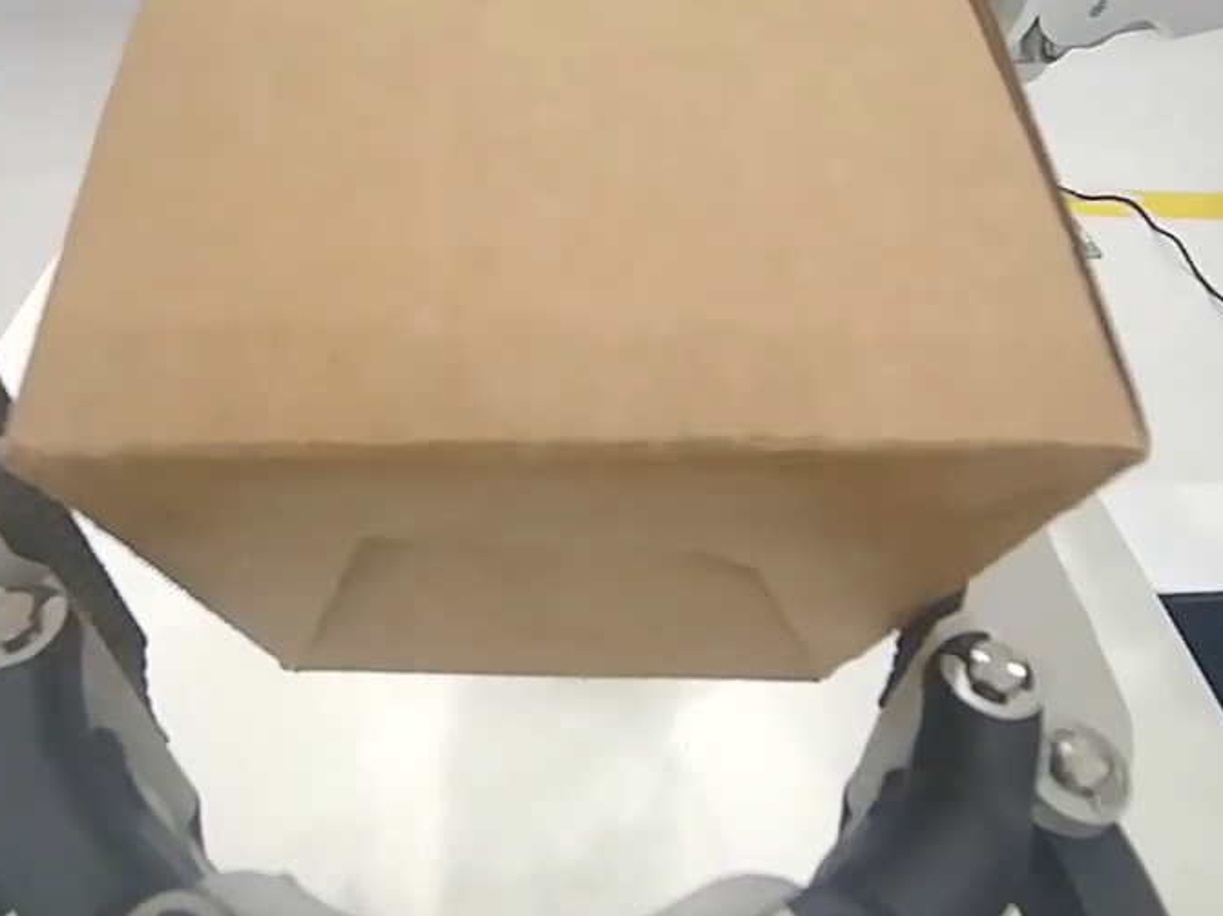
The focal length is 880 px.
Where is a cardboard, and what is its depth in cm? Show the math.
Location: (572, 260)
Edges: (71, 227), (1064, 218)
Span in pixels = sqrt((1064 - 71)**2 + (227 - 218)**2) = 993 px
Actual span ~ 8.2 cm
Depth = focal length * actual span / span in pixels = 880 * 8.2 / 993 = 7.3 cm
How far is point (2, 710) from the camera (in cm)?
7.2
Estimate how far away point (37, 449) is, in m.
0.062
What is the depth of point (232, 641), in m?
0.366
